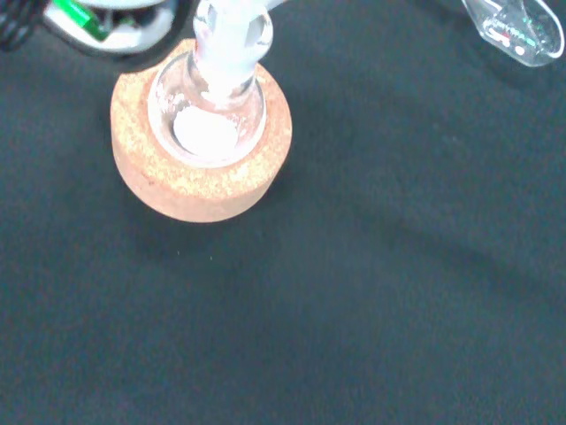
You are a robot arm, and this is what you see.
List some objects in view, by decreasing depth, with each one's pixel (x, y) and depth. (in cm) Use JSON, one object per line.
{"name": "cork ring stand", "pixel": [176, 189], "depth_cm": 22.3}
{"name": "clear glass flask", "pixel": [207, 108], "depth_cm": 21.7}

